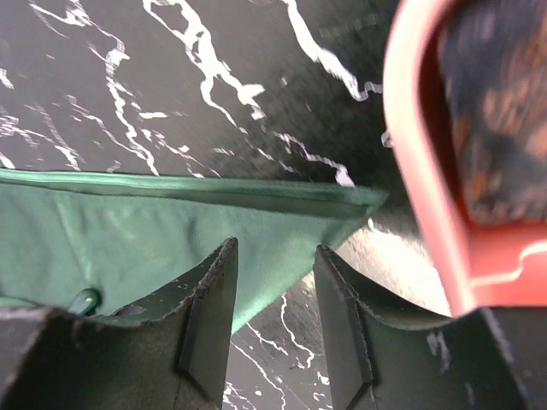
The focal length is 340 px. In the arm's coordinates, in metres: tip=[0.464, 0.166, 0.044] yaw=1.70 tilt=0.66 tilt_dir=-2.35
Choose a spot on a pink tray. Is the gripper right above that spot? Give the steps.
Pink tray: at (492, 266)
Spot straight below the gripper: (293, 231)
Error right in the image ≈ 0.073 m
Error up in the image ≈ 0.035 m, ignoring height (the point only appears below the landing spot because of the viewpoint)
Image right, in the arm's axes = (cos(yaw), sin(yaw)) = (cos(1.70), sin(1.70)) = (-0.129, 0.992)
Image up, in the arm's axes = (-sin(yaw), cos(yaw)) = (-0.992, -0.129)
Move = error right · image right + error up · image up = 0.073 · (-0.129, 0.992) + 0.035 · (-0.992, -0.129) = (-0.044, 0.068) m
Target = tip + move = (0.464, 0.166) + (-0.044, 0.068) = (0.420, 0.234) m
Length of the move = √((-0.044)² + 0.068²) = 0.081 m
Lined up (within 0.02 m)? 0.081 ≥ 0.02, so no
